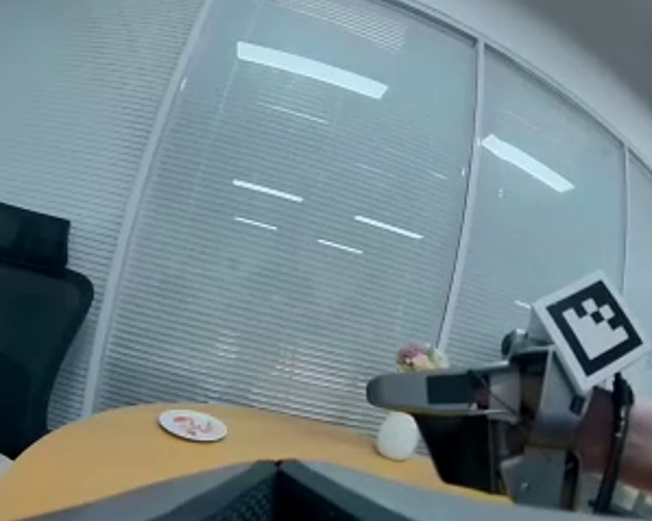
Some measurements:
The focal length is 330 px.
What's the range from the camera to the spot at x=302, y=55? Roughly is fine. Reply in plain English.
The distance from the camera to the spot at x=302, y=55 comes out to 42in.
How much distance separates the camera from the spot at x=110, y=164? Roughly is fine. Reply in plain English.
From the viewpoint of this photo, the spot at x=110, y=164 is 34in away.
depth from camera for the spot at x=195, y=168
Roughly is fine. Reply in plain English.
The spot at x=195, y=168 appears at a camera distance of 37in.
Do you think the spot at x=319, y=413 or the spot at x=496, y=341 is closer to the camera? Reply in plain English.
Of the spot at x=319, y=413 and the spot at x=496, y=341, the shallower in depth is the spot at x=319, y=413.
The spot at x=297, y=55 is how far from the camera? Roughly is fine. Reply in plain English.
The spot at x=297, y=55 has a depth from the camera of 42in.
